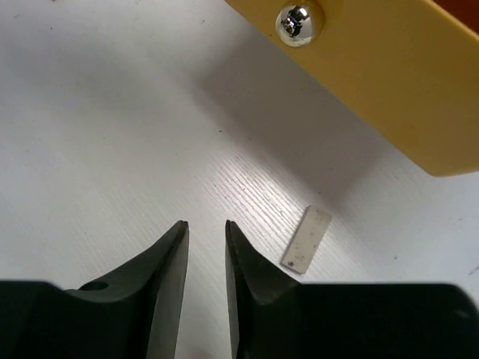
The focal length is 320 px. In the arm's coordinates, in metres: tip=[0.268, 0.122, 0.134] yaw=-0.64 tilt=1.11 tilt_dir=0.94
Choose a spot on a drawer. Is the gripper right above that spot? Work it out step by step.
Drawer: at (396, 58)
Spot straight below the gripper: (214, 244)
Error right in the picture ≈ 0.085 m
Error up in the picture ≈ 0.073 m
Picture right, in the arm's axes = (cos(yaw), sin(yaw)) = (cos(-0.64), sin(-0.64)) = (0.802, -0.597)
Picture up, in the arm's axes = (-sin(yaw), cos(yaw)) = (0.597, 0.802)
Move = error right × picture right + error up × picture up = 0.085 × (0.802, -0.597) + 0.073 × (0.597, 0.802) = (0.112, 0.008) m
Target = tip + move = (0.268, 0.122) + (0.112, 0.008) = (0.380, 0.130) m
Length of the move = √(0.112² + 0.008²) = 0.112 m
Lined up (within 0.02 m)? 0.112 ≥ 0.02, so no
